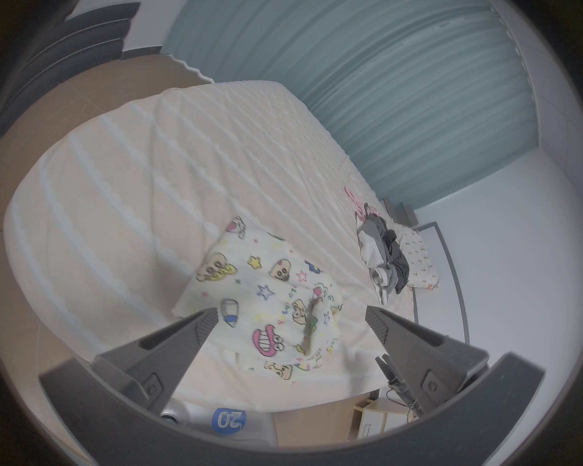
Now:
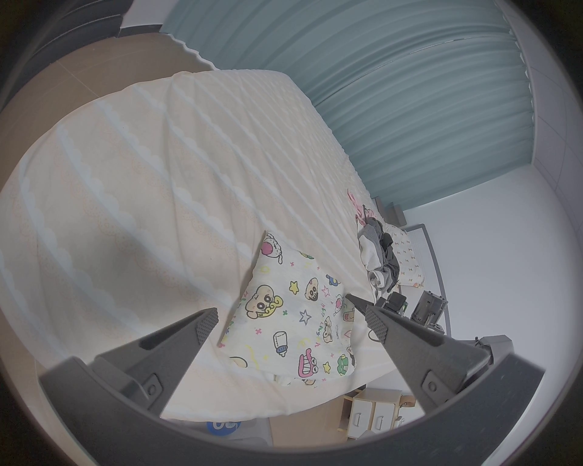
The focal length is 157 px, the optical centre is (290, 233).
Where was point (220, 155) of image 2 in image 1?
[199, 152]
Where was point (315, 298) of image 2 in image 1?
[284, 280]
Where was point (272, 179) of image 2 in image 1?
[250, 171]
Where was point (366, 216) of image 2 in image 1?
[368, 213]
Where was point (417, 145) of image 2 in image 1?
[420, 140]
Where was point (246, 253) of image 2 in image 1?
[213, 232]
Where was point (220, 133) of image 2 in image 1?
[201, 135]
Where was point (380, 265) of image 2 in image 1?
[382, 262]
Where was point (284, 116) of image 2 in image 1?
[271, 119]
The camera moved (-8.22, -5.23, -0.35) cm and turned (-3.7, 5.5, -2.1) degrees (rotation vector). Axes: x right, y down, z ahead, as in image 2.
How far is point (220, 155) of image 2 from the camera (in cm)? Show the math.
Match in image 1: (199, 152)
Lens distortion: too large to triangulate
Depth by eye ≈ 24.5 cm
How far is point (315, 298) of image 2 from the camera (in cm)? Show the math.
Match in image 1: (284, 280)
Lens distortion: small
Without the rotation = (284, 280) rotated by (3.7, -5.5, 2.1) degrees = (268, 269)
Shift in x = 268 − 315 = -47 px
Pixels from centre = 268 − 290 = -22 px
Depth = (focal length × move right − pixels from centre × move ahead) / shift = (157 × (-8.22) − (-22) × (-0.35)) / (-47) = (-1290.54 − 7.7) / (-47) = -1298.24 / (-47) = 27.6 cm
